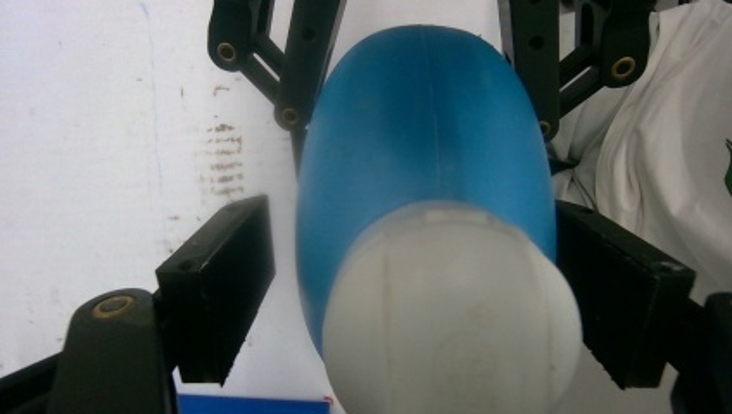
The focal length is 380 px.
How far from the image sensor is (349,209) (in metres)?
0.051

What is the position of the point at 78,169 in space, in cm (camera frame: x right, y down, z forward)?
(-26.3, -3.4, 34.0)

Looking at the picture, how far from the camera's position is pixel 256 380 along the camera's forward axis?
1.182 feet

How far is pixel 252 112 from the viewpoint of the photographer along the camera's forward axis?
0.328m

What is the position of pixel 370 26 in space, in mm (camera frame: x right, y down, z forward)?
(3, -153, 315)

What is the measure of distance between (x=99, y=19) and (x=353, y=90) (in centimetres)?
36.8

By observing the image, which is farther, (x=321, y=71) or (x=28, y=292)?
(x=28, y=292)

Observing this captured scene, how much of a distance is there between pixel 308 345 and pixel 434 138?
33.2cm

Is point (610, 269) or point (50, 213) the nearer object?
point (610, 269)

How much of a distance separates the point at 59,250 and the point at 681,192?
61.6cm

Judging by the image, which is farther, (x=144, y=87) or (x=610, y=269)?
(x=144, y=87)

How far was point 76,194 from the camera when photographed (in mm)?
343

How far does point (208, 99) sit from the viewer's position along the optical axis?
32.7 cm

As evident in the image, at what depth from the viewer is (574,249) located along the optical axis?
94mm

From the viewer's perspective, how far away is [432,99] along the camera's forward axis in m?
0.067

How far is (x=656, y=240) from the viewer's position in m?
0.410

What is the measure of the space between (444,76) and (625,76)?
4.1cm

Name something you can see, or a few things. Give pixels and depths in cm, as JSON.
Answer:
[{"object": "cap", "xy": [449, 318], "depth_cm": 3.6}]
